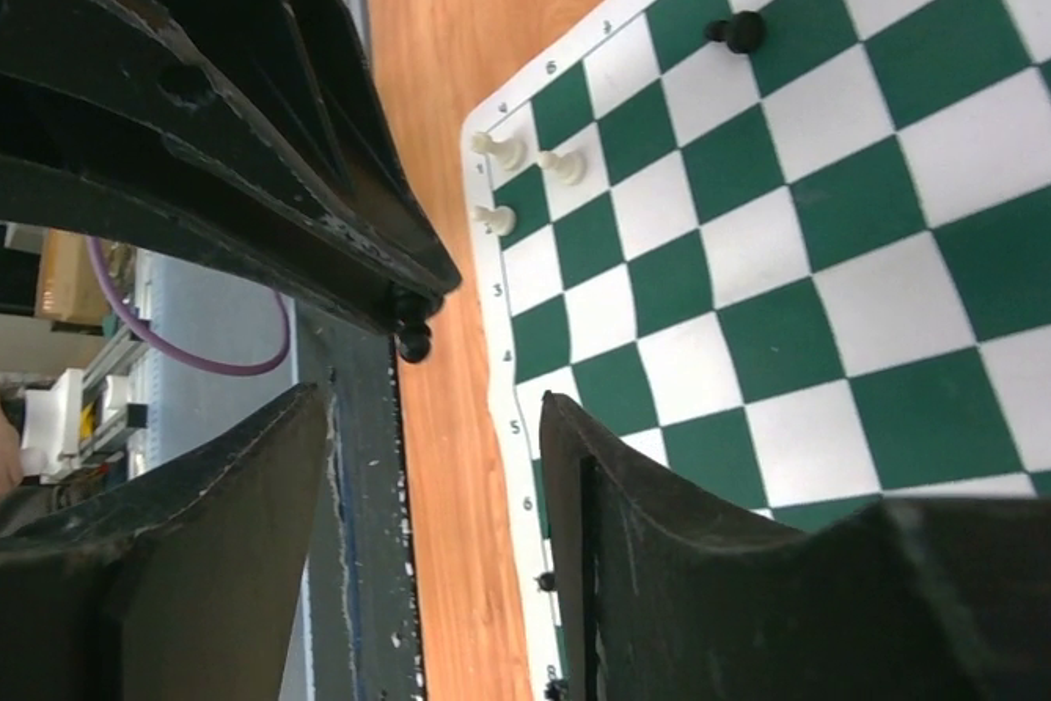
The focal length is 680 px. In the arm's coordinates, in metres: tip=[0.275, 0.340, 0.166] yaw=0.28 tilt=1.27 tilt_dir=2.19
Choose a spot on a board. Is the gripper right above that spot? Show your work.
Board: at (812, 291)
Going straight down, the gripper lands at: (745, 433)
Gap right in the picture ≈ 0.030 m
Gap up in the picture ≈ 0.047 m
Picture right, in the arm's axes = (cos(yaw), sin(yaw)) = (cos(0.28), sin(0.28)) = (0.961, 0.276)
Picture up, in the arm's axes = (-sin(yaw), cos(yaw)) = (-0.276, 0.961)
Move = gap right · picture right + gap up · picture up = 0.030 · (0.961, 0.276) + 0.047 · (-0.276, 0.961) = (0.016, 0.053) m
Goal = tip + move = (0.275, 0.340) + (0.016, 0.053) = (0.291, 0.393) m
Distance to move = √(0.016² + 0.053²) = 0.055 m
Lined up (within 0.02 m)? 0.055 ≥ 0.02, so no
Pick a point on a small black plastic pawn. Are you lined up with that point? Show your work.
Small black plastic pawn: at (739, 32)
Going straight down, the gripper lands at: (745, 433)
Gap right in the picture ≈ 0.022 m
Gap up in the picture ≈ 0.149 m
Picture right, in the arm's axes = (cos(yaw), sin(yaw)) = (cos(0.28), sin(0.28)) = (0.961, 0.276)
Picture up, in the arm's axes = (-sin(yaw), cos(yaw)) = (-0.276, 0.961)
Move = gap right · picture right + gap up · picture up = 0.022 · (0.961, 0.276) + 0.149 · (-0.276, 0.961) = (-0.020, 0.149) m
Goal = tip + move = (0.275, 0.340) + (-0.020, 0.149) = (0.255, 0.489) m
Distance to move = √((-0.020)² + 0.149²) = 0.150 m
Lined up (within 0.02 m)? 0.150 ≥ 0.02, so no
